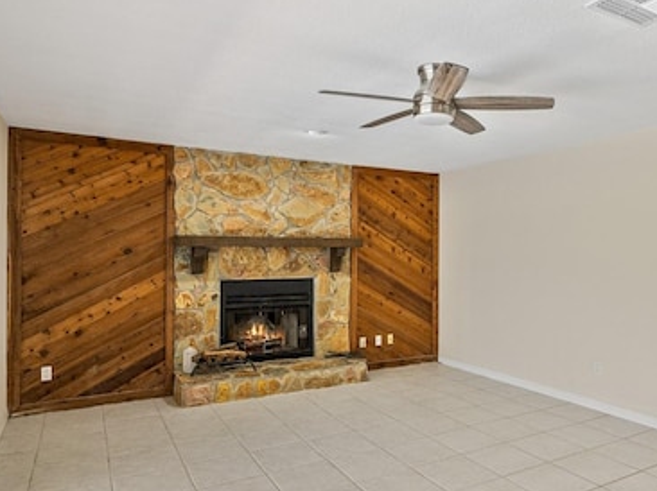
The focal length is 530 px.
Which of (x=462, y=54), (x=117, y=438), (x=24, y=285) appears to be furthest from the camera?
(x=24, y=285)

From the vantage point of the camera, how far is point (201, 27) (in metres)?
2.70

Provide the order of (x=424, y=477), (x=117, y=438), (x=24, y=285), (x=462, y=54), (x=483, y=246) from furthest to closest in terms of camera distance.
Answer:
(x=483, y=246)
(x=24, y=285)
(x=117, y=438)
(x=424, y=477)
(x=462, y=54)

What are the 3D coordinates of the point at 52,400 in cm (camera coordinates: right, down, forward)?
(-244, 143, 514)

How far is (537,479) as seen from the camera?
10.2 feet

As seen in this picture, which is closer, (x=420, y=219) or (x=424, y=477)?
(x=424, y=477)

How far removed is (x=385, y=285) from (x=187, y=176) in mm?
2596

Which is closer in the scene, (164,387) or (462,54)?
(462,54)

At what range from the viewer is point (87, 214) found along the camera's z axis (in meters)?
5.32

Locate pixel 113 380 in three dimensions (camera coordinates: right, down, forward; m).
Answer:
(-2.00, 1.32, 5.36)

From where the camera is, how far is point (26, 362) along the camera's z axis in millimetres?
5081

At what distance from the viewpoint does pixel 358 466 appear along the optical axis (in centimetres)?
349

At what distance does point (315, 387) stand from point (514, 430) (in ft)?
7.36

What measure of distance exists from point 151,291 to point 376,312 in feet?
8.37

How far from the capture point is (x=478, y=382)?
5.67 metres

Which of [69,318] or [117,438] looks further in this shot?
[69,318]

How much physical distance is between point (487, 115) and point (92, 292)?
393 centimetres

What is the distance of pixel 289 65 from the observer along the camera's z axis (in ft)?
10.2

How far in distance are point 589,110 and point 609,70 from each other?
844 mm

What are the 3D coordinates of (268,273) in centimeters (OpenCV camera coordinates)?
(-62, 33, 603)

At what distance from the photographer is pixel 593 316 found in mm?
4609

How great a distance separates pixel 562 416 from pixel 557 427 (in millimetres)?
329

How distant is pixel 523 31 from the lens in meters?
2.43
